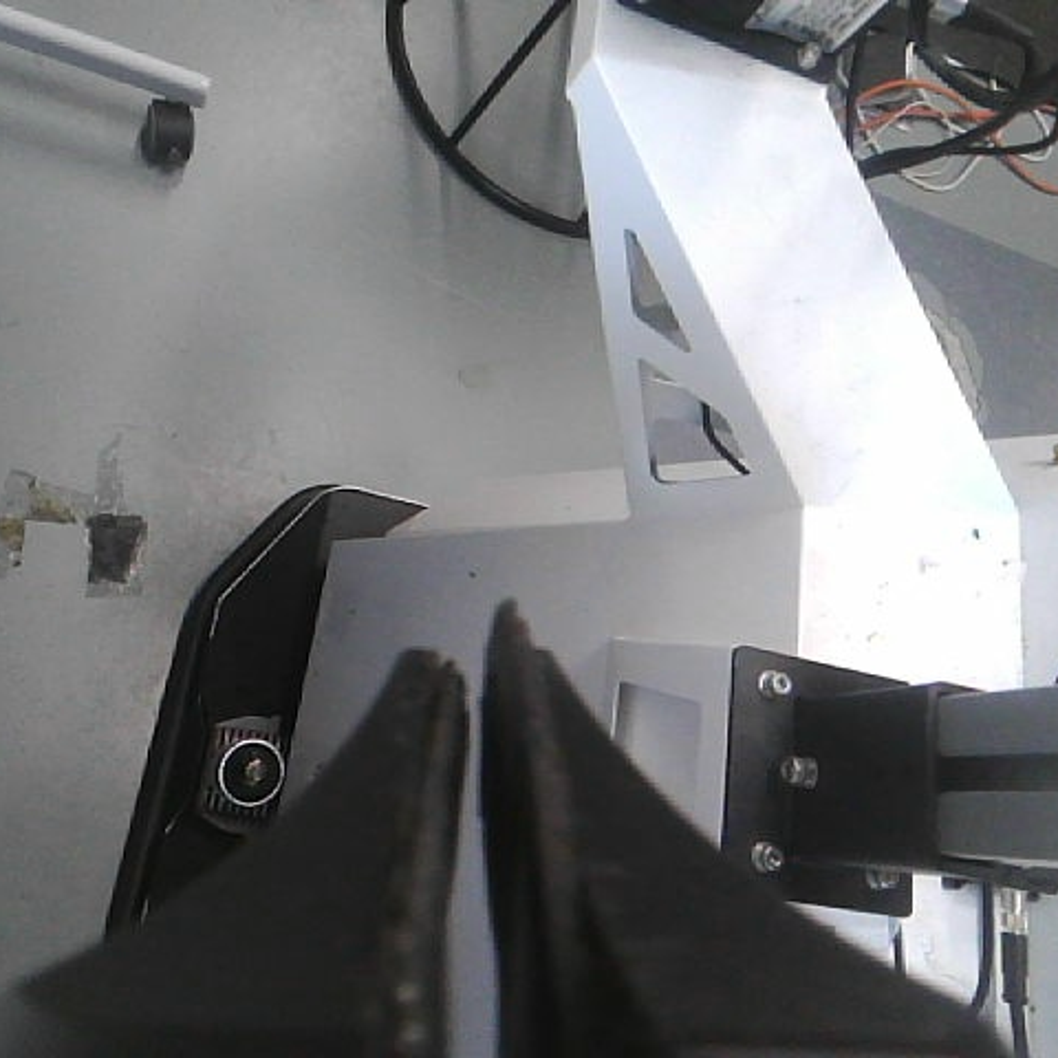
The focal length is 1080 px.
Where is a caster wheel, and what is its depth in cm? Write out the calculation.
Pixel: (166, 133)
Opposite edges: (166, 100), (166, 168)
Span in pixels = 168 - 100 = 68 px
Real span ≈ 6.5 cm
Depth = focal length · real span / span in pixels = 1080 · 6.5 / 68 = 103.2 cm
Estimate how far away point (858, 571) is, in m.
0.48
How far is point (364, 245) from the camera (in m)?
1.17
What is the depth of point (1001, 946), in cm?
45.1
